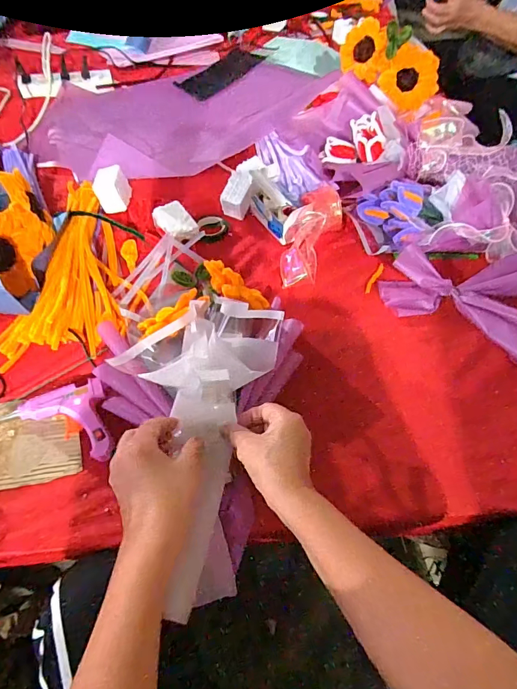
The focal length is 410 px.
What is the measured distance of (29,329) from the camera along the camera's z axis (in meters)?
0.522

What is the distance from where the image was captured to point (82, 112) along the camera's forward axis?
0.891 metres

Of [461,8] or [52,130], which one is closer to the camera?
[52,130]

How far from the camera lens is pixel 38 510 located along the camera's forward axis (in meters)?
0.451

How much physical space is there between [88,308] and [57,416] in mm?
156

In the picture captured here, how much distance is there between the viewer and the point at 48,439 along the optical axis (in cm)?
49.8

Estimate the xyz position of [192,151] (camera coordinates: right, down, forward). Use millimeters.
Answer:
(-133, -387, 826)

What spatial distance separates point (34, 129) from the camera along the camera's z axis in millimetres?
824

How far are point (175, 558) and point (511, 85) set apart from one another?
147.9cm

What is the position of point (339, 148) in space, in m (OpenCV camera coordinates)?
(0.154, -0.371, 0.778)

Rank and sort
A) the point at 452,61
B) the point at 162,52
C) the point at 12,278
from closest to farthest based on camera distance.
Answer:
the point at 12,278 < the point at 162,52 < the point at 452,61

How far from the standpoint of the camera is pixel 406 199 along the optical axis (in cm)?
63.3

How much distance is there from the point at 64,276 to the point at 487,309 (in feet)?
1.993

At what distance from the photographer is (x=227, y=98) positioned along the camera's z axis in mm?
947

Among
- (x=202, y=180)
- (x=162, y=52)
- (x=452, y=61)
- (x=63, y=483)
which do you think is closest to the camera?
(x=63, y=483)

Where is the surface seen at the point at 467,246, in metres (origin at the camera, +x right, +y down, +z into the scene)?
(0.329, -0.154, 0.649)

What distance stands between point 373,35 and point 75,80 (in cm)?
65.6

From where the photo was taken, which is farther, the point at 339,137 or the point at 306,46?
the point at 306,46

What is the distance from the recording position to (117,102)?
93.1 cm

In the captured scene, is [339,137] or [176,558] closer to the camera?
[176,558]

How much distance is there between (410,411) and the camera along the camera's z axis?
1.795 ft

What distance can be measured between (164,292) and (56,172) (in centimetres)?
40.2
